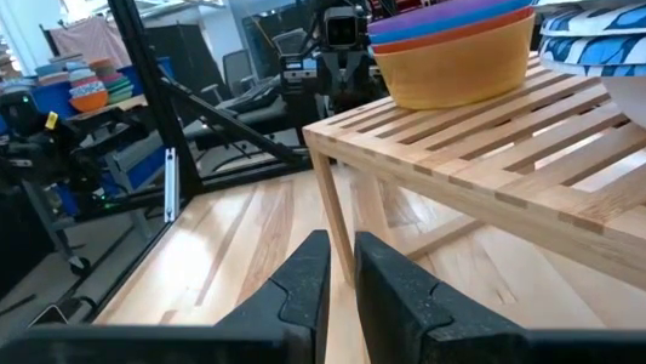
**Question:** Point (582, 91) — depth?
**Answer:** Depth: 25cm.

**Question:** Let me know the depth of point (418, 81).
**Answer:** I'd say 28cm.

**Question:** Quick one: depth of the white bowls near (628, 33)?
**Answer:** About 12cm from the camera.

